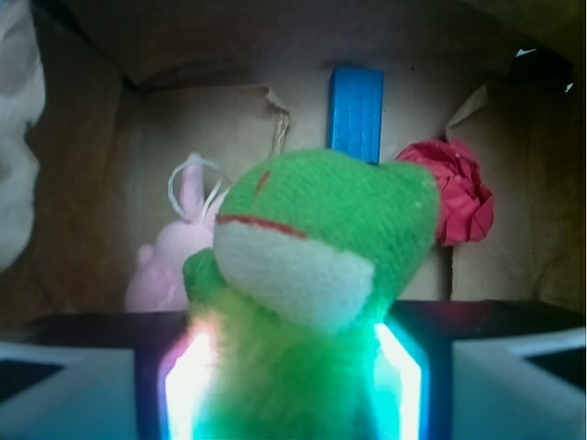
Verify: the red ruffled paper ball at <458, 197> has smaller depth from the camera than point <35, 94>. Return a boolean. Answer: False
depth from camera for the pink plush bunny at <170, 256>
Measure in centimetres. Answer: ~15 cm
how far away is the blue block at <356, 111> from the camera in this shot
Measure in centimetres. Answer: ~18 cm
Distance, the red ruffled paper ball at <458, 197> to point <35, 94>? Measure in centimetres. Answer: ~18 cm
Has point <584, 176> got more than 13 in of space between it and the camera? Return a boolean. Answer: False
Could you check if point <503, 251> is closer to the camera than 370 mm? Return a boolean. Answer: True
